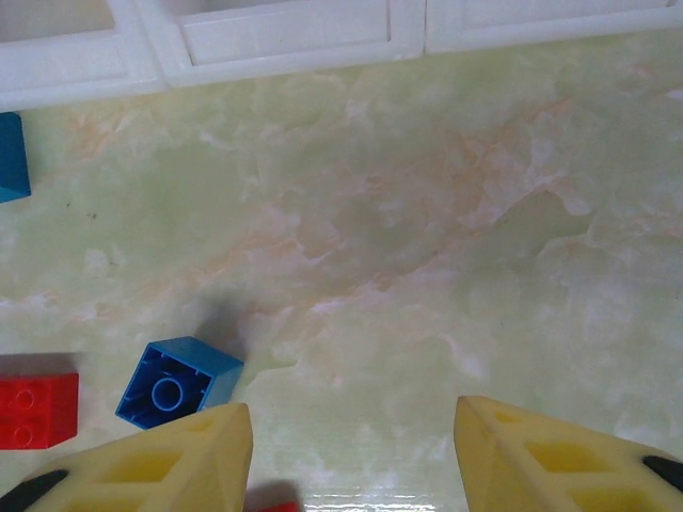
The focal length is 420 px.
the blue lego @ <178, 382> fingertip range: 10.2cm
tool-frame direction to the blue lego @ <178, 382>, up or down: down
